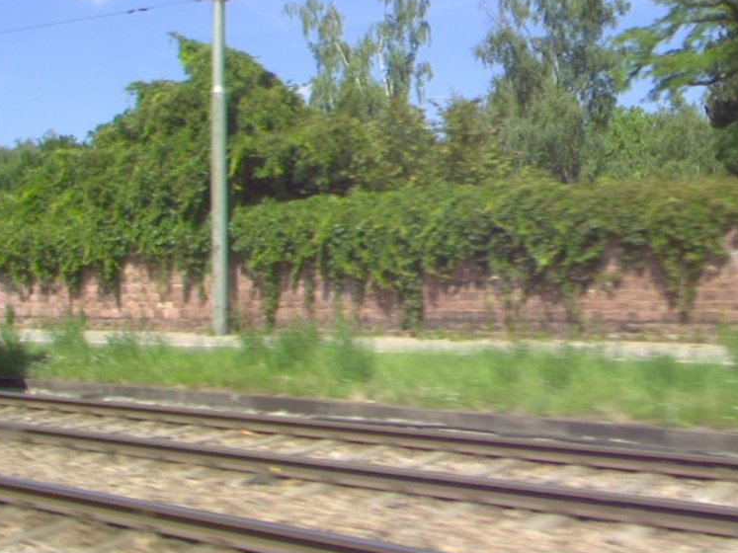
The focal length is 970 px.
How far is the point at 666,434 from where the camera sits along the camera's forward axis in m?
7.84

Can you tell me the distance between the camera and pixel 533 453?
7862 mm

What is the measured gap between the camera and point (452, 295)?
17.9 meters

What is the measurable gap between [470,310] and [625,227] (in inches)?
135

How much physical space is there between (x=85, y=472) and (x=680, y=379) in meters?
5.56

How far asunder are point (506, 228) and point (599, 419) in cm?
854

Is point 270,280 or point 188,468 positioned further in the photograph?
point 270,280

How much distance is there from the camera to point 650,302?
15.5 m

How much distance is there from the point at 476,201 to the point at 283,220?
4534mm

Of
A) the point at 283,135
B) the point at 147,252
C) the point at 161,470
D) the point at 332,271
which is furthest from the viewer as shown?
the point at 147,252

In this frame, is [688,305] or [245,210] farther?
[245,210]

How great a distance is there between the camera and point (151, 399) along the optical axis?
12.2 meters

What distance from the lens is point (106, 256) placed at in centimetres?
2303

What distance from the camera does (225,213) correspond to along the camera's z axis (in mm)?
20597

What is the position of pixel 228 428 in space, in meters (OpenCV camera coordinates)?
(-1.42, 1.51, 10.30)

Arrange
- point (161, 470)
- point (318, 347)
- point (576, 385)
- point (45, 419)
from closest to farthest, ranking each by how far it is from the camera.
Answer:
point (161, 470), point (576, 385), point (45, 419), point (318, 347)

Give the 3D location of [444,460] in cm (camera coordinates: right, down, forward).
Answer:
(64, 149, 811)

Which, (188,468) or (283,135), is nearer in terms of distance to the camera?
(188,468)

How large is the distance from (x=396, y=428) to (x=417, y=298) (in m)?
8.74

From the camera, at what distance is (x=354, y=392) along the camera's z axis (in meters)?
10.5

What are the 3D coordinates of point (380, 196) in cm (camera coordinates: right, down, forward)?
(27, -152, 1918)

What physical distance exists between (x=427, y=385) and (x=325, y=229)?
9.12 m

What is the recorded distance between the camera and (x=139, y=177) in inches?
875
